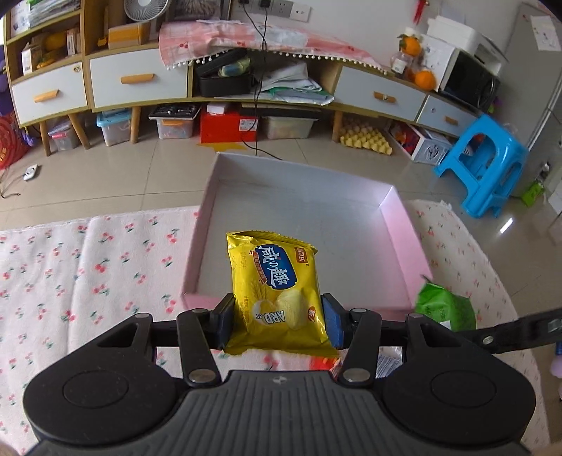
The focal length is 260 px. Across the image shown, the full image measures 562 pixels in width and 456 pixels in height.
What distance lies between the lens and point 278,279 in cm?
14.2

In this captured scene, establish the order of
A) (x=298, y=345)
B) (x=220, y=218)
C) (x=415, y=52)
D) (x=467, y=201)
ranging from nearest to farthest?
(x=298, y=345) < (x=220, y=218) < (x=415, y=52) < (x=467, y=201)

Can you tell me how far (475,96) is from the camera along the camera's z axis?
91.8cm

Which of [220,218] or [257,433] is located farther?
[220,218]

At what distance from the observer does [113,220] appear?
26.5 cm

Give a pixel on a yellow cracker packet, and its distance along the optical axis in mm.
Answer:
(278, 288), 139 mm

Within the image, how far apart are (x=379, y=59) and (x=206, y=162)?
0.931 metres

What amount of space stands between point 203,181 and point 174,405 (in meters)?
0.838

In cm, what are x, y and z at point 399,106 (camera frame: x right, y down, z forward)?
(54.3, -59.3, 97.8)

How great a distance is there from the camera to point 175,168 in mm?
836

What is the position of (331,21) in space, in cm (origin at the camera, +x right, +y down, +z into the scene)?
(23.4, -96.6, 84.9)

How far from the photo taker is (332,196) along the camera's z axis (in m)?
0.359

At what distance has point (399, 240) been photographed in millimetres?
320

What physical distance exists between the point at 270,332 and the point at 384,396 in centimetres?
8.2

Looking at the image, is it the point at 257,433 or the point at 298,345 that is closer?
the point at 257,433

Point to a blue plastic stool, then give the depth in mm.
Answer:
(481,165), 1134 mm

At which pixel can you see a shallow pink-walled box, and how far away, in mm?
[404, 225], 314 mm

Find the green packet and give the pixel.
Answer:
(444, 307)

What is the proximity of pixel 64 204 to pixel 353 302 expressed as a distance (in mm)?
906

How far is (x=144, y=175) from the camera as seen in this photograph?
79.3 cm

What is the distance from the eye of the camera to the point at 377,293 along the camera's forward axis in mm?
279
